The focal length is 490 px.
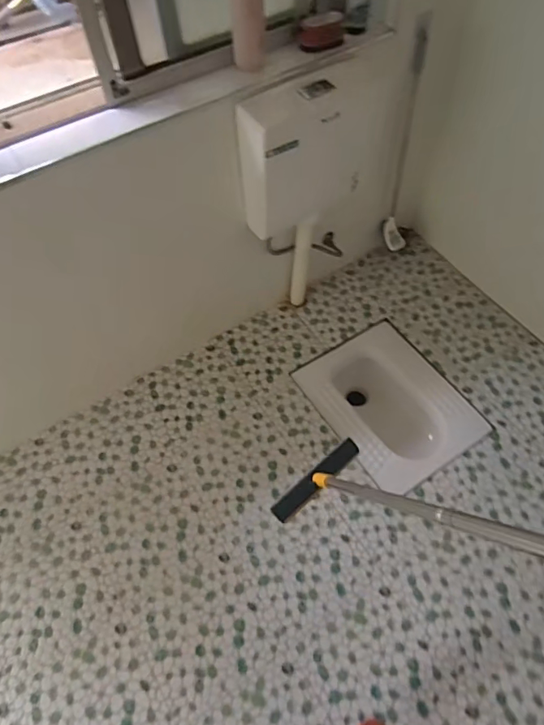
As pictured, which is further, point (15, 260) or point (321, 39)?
point (15, 260)

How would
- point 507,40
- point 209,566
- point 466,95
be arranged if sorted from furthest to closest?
point 466,95 → point 507,40 → point 209,566

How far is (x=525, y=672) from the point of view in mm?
1173

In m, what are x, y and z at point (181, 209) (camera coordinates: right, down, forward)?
(-0.296, -0.500, 1.592)

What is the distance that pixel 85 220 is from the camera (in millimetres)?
1534

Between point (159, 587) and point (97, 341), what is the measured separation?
0.852 m

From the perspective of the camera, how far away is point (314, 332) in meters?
1.713

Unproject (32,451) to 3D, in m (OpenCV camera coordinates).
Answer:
(-0.742, 0.275, 1.508)

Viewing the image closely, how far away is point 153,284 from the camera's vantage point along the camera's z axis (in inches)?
67.11

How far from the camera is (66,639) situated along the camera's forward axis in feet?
4.040

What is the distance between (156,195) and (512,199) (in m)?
1.249

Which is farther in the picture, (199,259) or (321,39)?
(199,259)

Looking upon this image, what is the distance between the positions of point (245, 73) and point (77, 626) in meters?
1.420

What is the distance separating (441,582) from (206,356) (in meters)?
0.979

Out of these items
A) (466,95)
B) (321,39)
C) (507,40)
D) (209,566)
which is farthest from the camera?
(466,95)

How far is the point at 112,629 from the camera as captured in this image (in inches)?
48.83

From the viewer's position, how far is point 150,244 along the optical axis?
5.403 feet

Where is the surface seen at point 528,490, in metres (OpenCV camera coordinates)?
(0.743, 0.370, 1.409)

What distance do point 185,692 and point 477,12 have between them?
6.659 ft

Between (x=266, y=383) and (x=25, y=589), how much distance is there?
2.916 feet

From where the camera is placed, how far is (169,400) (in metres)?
1.589

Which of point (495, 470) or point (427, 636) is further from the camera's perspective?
point (495, 470)

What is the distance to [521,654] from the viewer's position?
3.917 ft
